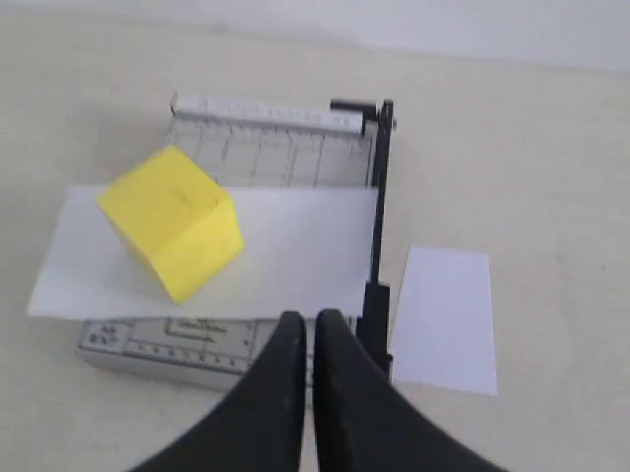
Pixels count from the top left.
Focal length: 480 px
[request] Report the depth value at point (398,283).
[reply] ~0.383 meters.
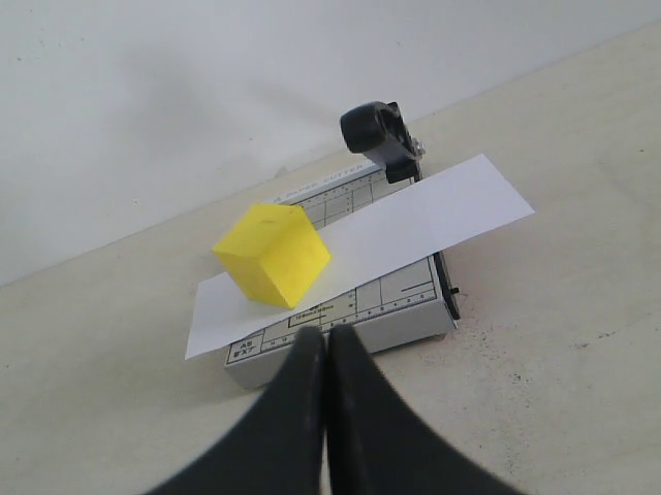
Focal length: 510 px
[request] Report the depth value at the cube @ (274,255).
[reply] ~0.393 meters.
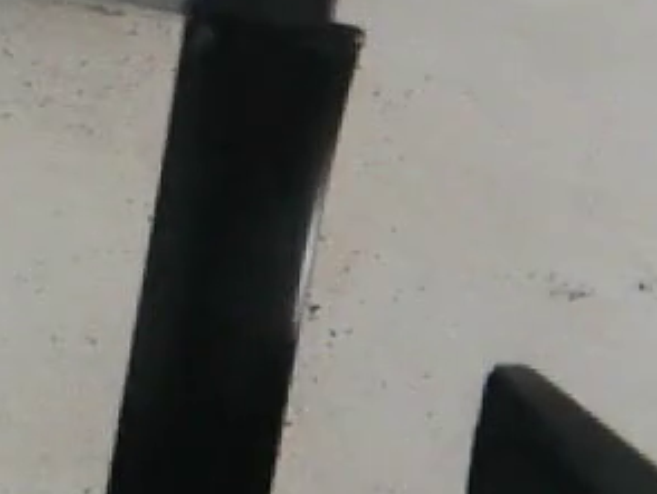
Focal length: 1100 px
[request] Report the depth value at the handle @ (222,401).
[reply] ~0.102 meters.
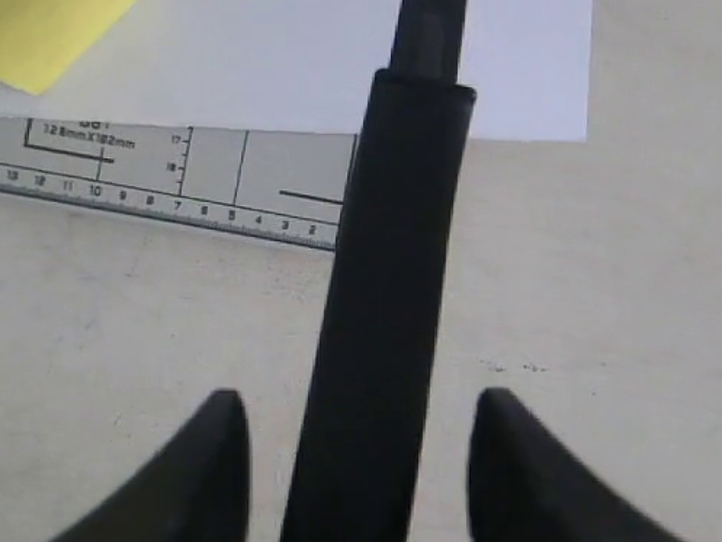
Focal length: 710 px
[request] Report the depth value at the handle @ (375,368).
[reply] ~0.095 meters.
